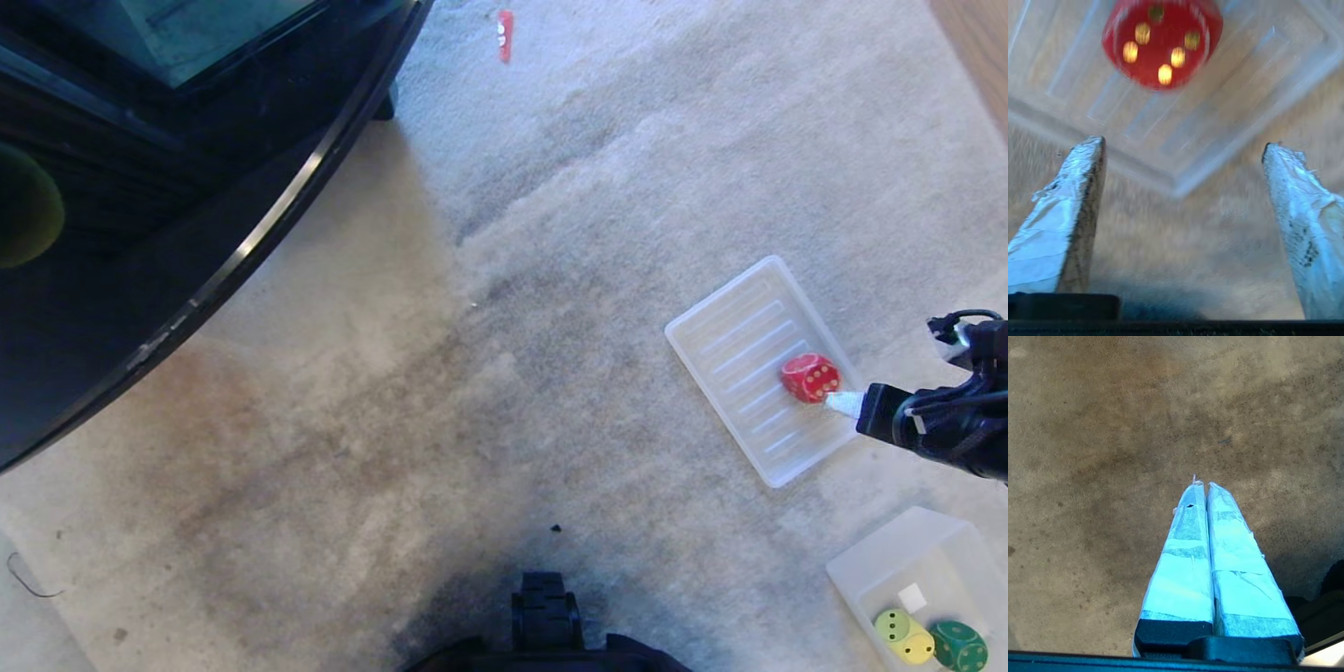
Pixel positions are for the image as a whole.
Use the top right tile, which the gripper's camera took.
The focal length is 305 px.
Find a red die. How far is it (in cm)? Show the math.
Pixel: (1162, 42)
Edge pixels: (1102, 45), (1217, 45)
Size in the image = 1217 - 1102 = 115 px
Physical size ≈ 5.7 cm
Depth = focal length * physical size / size in the image = 305 * 5.7 / 115 = 15.1 cm
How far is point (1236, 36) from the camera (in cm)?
18.9
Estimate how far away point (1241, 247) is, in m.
0.368
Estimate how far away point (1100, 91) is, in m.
0.215
